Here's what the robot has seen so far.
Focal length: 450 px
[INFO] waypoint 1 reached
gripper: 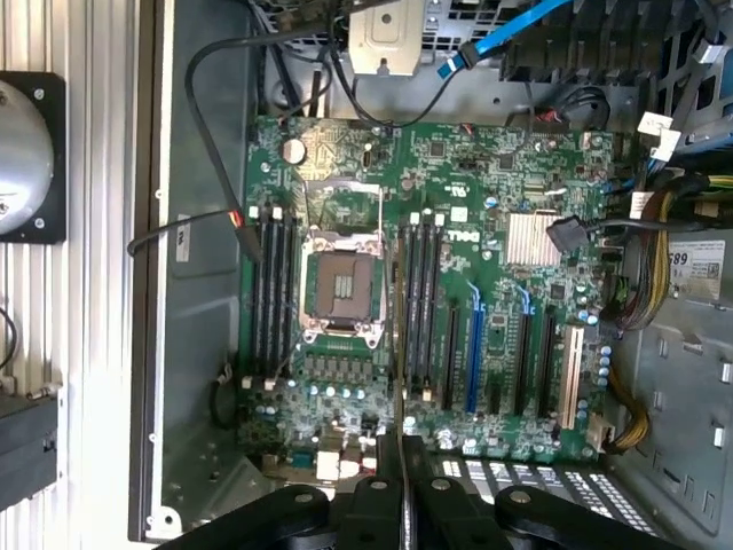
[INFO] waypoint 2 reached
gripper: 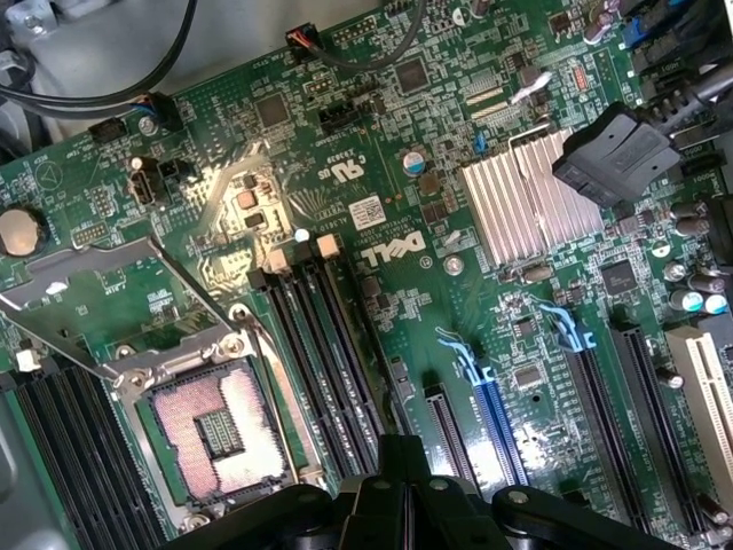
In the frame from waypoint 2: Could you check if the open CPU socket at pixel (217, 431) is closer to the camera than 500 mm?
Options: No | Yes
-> Yes
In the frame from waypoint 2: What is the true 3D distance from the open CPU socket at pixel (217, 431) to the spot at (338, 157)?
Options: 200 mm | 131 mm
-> 131 mm
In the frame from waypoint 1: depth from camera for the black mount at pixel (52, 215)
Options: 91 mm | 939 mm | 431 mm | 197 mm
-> 431 mm
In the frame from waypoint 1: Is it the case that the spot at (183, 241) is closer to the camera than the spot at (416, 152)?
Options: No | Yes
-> Yes
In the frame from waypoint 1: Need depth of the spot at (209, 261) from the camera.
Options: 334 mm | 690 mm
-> 334 mm
